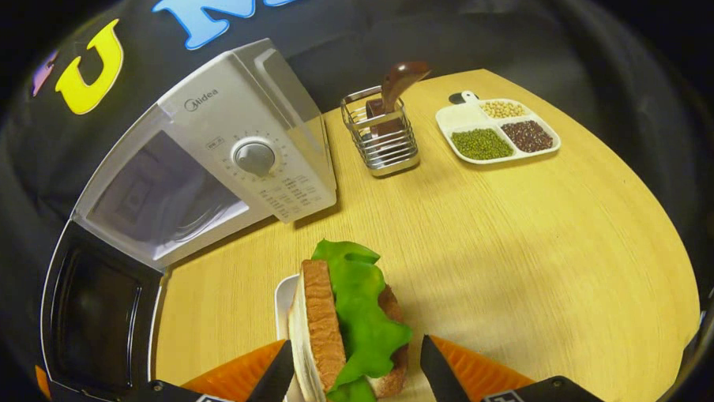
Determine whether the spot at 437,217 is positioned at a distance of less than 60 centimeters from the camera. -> yes
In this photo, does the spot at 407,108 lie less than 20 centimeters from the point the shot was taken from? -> no
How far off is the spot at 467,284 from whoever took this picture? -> about 20.6 centimeters
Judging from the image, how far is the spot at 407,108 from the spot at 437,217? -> about 27.5 centimeters
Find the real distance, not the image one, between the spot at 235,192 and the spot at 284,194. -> about 7.6 centimeters
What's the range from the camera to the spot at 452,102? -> about 40.1 centimeters
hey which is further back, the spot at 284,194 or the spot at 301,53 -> the spot at 301,53
